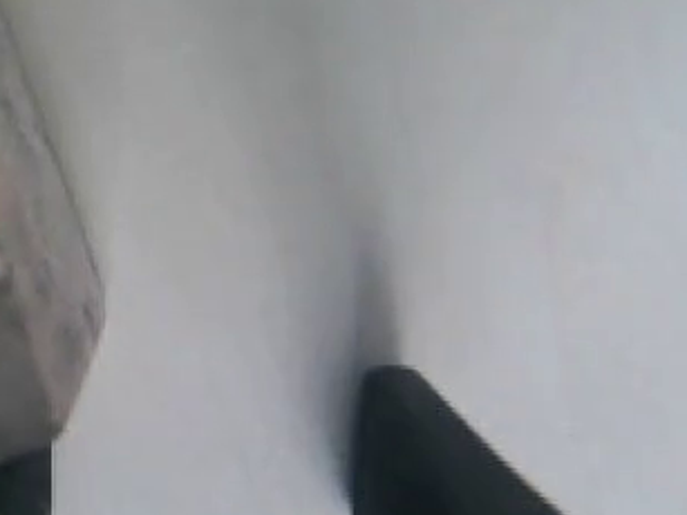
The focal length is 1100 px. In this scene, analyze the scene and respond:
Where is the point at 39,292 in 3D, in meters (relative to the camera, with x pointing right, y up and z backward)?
(-0.026, -0.003, -0.093)

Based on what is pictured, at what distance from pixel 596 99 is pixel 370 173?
2.6 cm

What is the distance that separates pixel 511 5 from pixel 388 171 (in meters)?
0.022

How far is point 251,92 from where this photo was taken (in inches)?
4.70

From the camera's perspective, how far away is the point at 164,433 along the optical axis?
12.7 cm

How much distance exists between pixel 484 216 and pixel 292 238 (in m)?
0.021

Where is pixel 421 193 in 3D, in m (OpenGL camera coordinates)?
(0.009, 0.007, -0.124)

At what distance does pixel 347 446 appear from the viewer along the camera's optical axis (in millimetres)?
130

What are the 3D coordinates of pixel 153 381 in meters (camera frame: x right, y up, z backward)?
(-0.021, -0.014, -0.125)

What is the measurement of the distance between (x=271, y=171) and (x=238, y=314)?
0.017 m

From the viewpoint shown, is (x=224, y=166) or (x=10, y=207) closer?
(x=10, y=207)

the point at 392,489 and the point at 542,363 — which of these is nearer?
the point at 392,489

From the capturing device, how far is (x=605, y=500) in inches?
5.32

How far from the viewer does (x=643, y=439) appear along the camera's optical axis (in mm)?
134

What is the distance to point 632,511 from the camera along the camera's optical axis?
0.136 m

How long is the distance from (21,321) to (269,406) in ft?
0.156

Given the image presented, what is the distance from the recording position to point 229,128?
0.120m

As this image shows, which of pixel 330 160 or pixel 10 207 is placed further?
pixel 330 160

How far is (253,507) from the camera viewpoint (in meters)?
0.130

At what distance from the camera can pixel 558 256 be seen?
12.8cm
